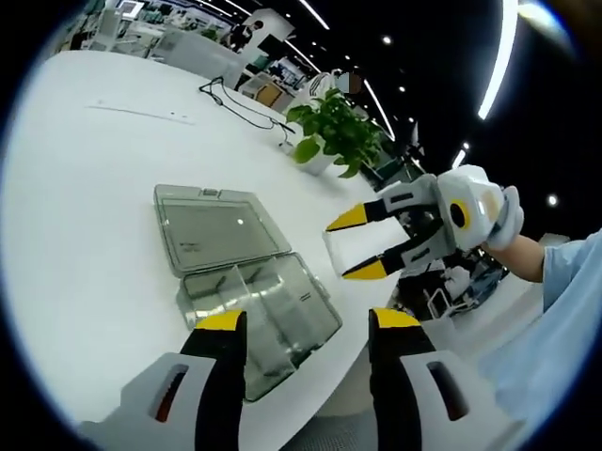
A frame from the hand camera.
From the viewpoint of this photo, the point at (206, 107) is 0.472 m away.
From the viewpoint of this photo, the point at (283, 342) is 0.204 m away.
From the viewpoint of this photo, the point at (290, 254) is 0.255 m away.
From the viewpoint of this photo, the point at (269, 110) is 1.012 m away.
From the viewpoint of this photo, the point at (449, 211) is 0.148 m away.
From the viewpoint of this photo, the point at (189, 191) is 0.213 m away.
